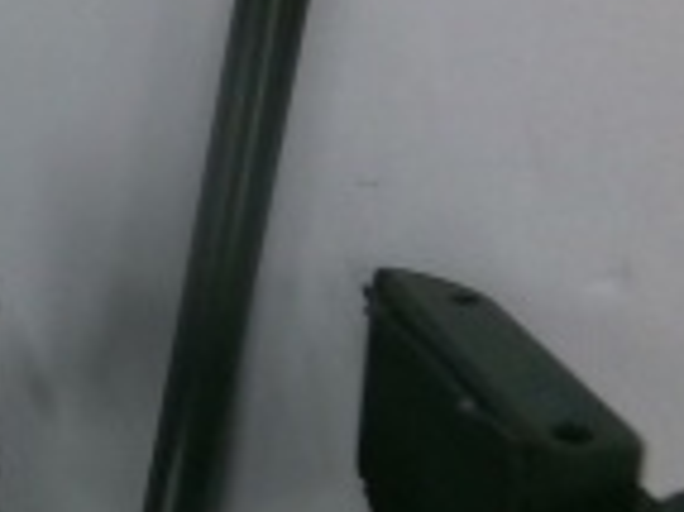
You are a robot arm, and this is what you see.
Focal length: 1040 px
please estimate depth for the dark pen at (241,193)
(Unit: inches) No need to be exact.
4 inches
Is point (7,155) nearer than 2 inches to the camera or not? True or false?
false
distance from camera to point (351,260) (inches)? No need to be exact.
5 inches
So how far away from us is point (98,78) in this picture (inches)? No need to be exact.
4 inches
